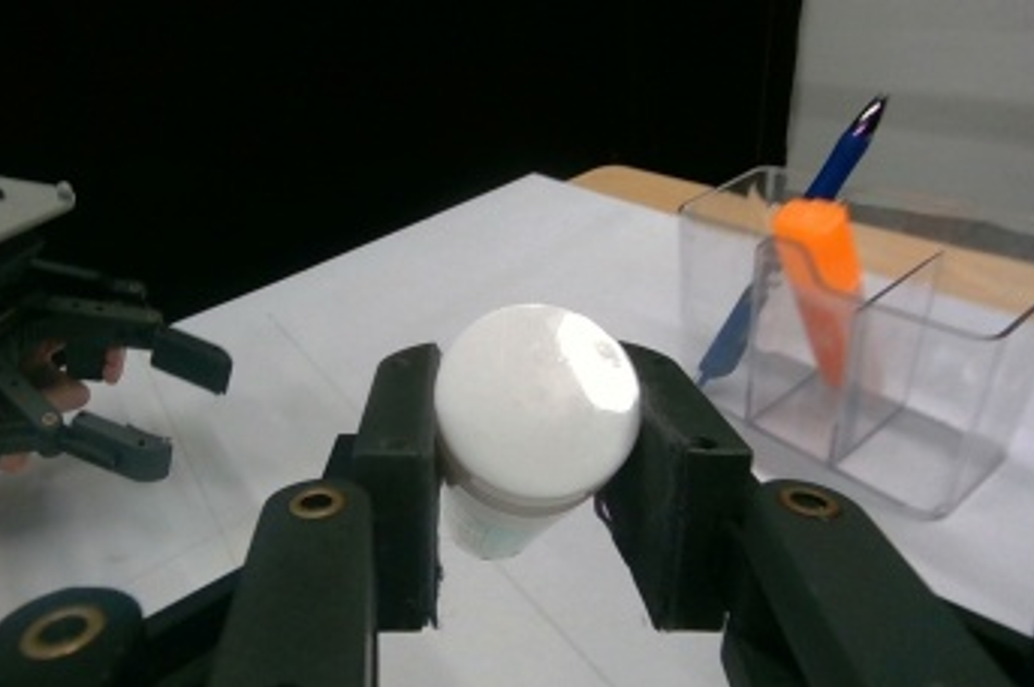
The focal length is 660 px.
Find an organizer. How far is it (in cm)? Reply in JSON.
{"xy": [905, 426], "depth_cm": 24.0}
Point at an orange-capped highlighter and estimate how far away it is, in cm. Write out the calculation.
Position in the image: (812, 218)
Opposite edges: (805, 201), (843, 377)
Span in the image = √((843 − 805)² + (377 − 201)²) = 180 px
True span ≈ 6.9 cm
Distance from the camera = focal length × true span ÷ span in the image = 660 × 6.9 ÷ 180 = 25.3 cm
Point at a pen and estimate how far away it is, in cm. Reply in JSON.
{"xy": [725, 354], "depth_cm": 30.4}
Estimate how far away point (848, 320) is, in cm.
24.0
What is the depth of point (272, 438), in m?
0.371
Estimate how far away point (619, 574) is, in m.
0.258
